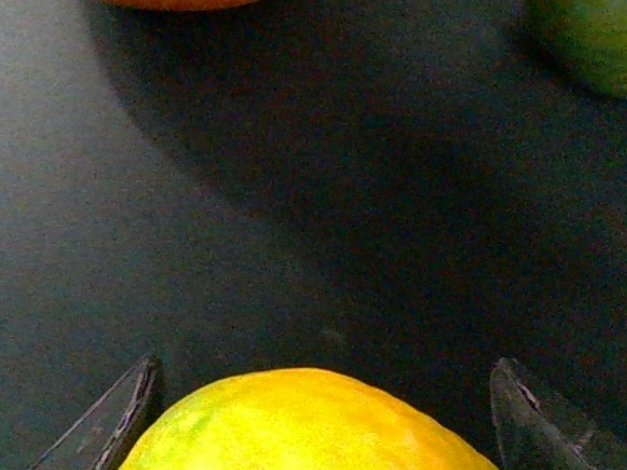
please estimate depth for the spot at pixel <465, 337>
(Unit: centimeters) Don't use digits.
Twelve centimetres
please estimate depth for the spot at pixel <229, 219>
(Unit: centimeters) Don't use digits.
Thirteen centimetres
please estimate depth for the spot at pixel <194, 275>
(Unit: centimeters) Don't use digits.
Twelve centimetres
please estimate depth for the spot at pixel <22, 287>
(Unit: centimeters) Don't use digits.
Twelve centimetres
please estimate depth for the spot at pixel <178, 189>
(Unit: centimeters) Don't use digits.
Thirteen centimetres
